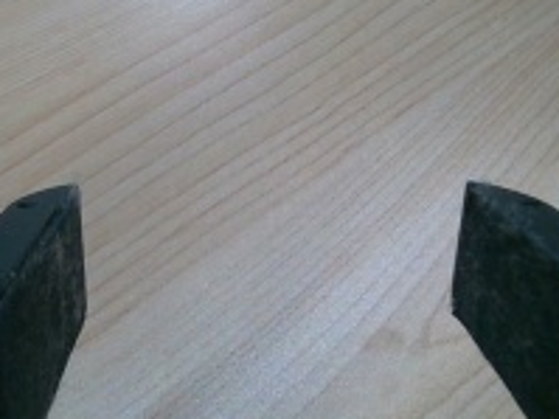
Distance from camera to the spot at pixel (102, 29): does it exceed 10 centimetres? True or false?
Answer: True
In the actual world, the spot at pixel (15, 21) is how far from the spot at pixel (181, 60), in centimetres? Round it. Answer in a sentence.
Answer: Between the spot at pixel (15, 21) and the spot at pixel (181, 60), the distance is 7 centimetres.
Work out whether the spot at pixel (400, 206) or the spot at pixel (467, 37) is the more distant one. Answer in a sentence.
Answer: Between the spot at pixel (400, 206) and the spot at pixel (467, 37), the greater distance from the camera belongs to the spot at pixel (467, 37).
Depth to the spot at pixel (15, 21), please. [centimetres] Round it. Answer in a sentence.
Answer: The depth at the spot at pixel (15, 21) is 22 centimetres.
